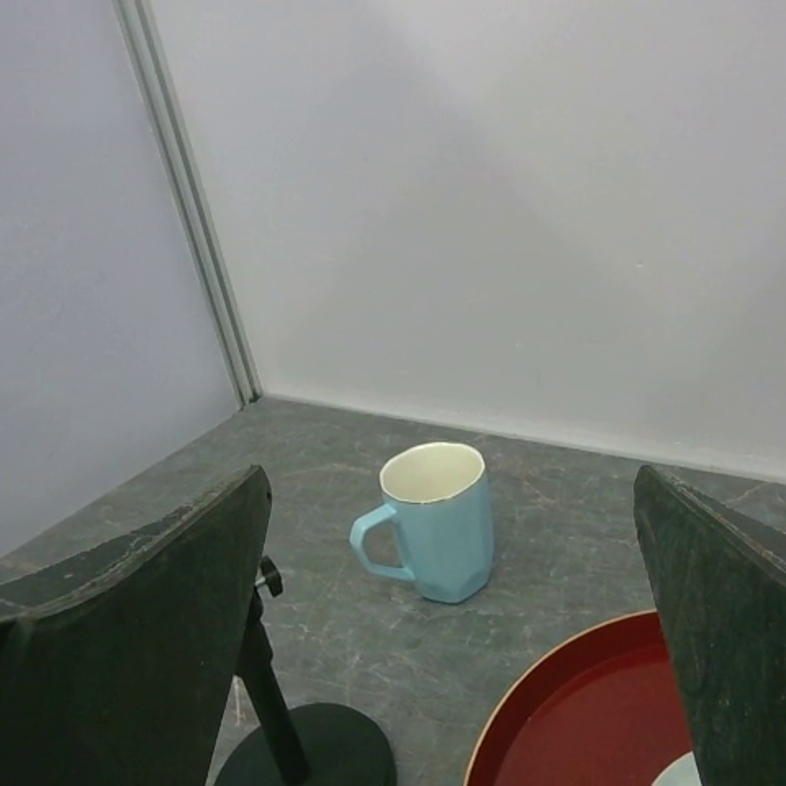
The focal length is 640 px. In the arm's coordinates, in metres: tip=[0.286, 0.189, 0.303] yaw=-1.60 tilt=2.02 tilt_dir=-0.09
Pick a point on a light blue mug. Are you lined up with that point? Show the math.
Light blue mug: pixel (436, 506)
Going straight down, the gripper lands: below the image
Gap right in the image ≈ -0.036 m
Gap up in the image ≈ 0.259 m
Image right, in the arm's axes = (cos(yaw), sin(yaw)) = (cos(-1.60), sin(-1.60)) = (-0.029, -1.000)
Image up, in the arm's axes = (-sin(yaw), cos(yaw)) = (1.000, -0.029)
Move = gap right × image right + gap up × image up = -0.036 × (-0.029, -1.000) + 0.259 × (1.000, -0.029) = (0.260, 0.028) m
New position = tip + move = (0.286, 0.189) + (0.260, 0.028) = (0.546, 0.217) m
Distance to move = √(0.260² + 0.028²) = 0.262 m
Lined up (within 0.02 m)? 0.262 ≥ 0.02, so no
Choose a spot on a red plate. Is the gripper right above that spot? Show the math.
Red plate: pixel (591, 716)
Going straight down, the gripper lands: below the image
Gap right in the image ≈ 0.051 m
Gap up in the image ≈ 0.162 m
Image right, in the arm's axes = (cos(yaw), sin(yaw)) = (cos(-1.60), sin(-1.60)) = (-0.029, -1.000)
Image up, in the arm's axes = (-sin(yaw), cos(yaw)) = (1.000, -0.029)
Move = gap right × image right + gap up × image up = 0.051 × (-0.029, -1.000) + 0.162 × (1.000, -0.029) = (0.161, -0.056) m
New position = tip + move = (0.286, 0.189) + (0.161, -0.056) = (0.447, 0.133) m
Distance to move = √(0.161² + (-0.056)²) = 0.170 m
Lined up (within 0.02 m)? 0.170 ≥ 0.02, so no
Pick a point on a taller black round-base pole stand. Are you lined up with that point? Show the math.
Taller black round-base pole stand: pixel (316, 744)
Going straight down, the gripper lands: below the image
Gap right in the image ≈ -0.122 m
Gap up in the image ≈ 0.150 m
Image right, in the arm's axes = (cos(yaw), sin(yaw)) = (cos(-1.60), sin(-1.60)) = (-0.029, -1.000)
Image up, in the arm's axes = (-sin(yaw), cos(yaw)) = (1.000, -0.029)
Move = gap right × image right + gap up × image up = -0.122 × (-0.029, -1.000) + 0.150 × (1.000, -0.029) = (0.154, 0.118) m
New position = tip + move = (0.286, 0.189) + (0.154, 0.118) = (0.440, 0.307) m
Distance to move = √(0.154² + 0.118²) = 0.194 m
Lined up (within 0.02 m)? 0.194 ≥ 0.02, so no
